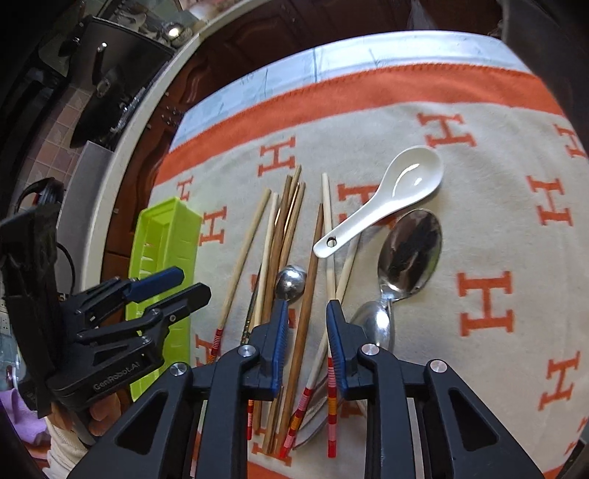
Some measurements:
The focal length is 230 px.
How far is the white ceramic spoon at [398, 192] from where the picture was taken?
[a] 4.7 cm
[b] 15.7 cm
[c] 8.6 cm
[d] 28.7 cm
[b]
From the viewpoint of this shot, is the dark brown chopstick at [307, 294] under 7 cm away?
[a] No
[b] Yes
[a]
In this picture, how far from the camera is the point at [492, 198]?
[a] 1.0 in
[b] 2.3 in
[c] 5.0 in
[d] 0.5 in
[c]
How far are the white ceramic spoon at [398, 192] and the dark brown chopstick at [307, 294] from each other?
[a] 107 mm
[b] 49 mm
[a]
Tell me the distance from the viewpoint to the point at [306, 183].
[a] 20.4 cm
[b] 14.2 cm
[a]
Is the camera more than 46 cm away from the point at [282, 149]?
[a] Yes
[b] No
[b]
